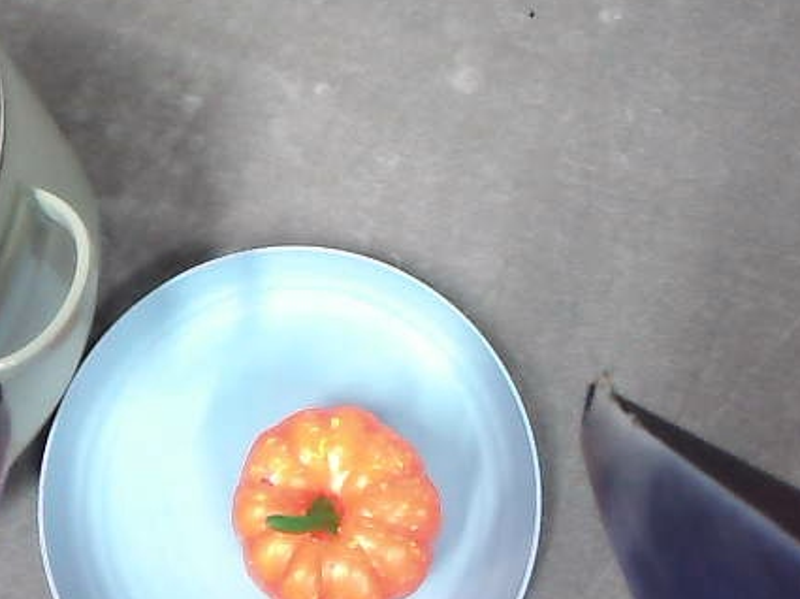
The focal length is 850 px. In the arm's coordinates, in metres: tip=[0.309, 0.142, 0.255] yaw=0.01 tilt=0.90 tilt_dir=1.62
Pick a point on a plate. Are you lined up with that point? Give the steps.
Plate: at (255, 338)
Going straight down, the gripper lands at: (314, 585)
Offset right in the picture ≈ -0.028 m
Offset up in the picture ≈ 0.110 m
Picture right, in the arm's axes = (cos(yaw), sin(yaw)) = (cos(0.01), sin(0.01)) = (1.000, 0.010)
Picture up, in the arm's axes = (-sin(yaw), cos(yaw)) = (-0.010, 1.000)
Move = offset right * picture right + offset up * picture up = -0.028 * (1.000, 0.010) + 0.110 * (-0.010, 1.000) = (-0.029, 0.110) m
Target = tip + move = (0.309, 0.142) + (-0.029, 0.110) = (0.280, 0.252) m
Length of the move = sqrt((-0.029)^2 + 0.110^2) = 0.114 m
Lined up (within 0.02 m)? 0.114 >= 0.02, so no
